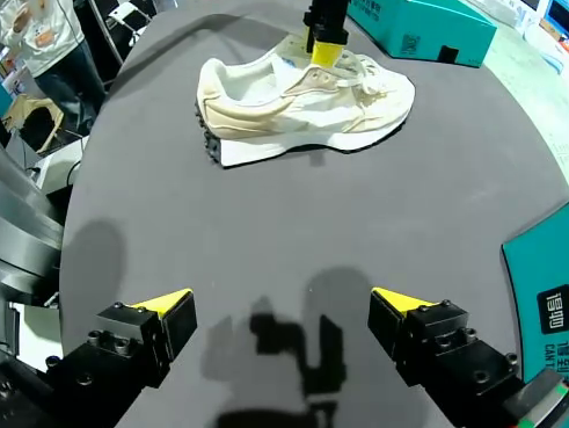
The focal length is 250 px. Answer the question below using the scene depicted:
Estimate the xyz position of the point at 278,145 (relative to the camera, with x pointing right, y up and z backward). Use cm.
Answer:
(-0.7, 8.0, -28.1)

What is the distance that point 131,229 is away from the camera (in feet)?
0.88

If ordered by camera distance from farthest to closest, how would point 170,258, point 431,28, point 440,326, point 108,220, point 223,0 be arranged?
point 223,0 > point 431,28 > point 108,220 > point 170,258 > point 440,326

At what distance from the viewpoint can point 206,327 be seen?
220 mm

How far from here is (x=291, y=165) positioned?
0.958 ft

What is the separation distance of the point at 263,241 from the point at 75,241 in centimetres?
28.3

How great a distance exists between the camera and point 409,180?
0.905 ft

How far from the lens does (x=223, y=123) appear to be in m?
0.24

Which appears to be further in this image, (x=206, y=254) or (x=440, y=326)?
(x=206, y=254)

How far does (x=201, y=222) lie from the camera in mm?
268

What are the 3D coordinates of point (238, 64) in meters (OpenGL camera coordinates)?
(-0.086, 0.278, -0.393)

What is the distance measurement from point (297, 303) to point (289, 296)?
0.035ft

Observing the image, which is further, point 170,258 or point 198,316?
point 170,258

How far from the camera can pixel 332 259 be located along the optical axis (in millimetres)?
244

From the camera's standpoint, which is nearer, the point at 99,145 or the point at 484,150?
the point at 484,150

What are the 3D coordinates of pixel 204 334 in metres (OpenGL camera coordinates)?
(-0.080, -0.122, -0.217)

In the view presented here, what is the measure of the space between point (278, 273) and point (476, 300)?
0.775 feet

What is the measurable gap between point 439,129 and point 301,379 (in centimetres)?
38.1

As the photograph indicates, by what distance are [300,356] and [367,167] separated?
0.23 m

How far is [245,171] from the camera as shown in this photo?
0.29m

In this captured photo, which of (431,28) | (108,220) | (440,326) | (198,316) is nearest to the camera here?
(440,326)

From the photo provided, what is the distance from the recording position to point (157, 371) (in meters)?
0.07

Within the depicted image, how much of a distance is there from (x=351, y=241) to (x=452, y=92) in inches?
14.78
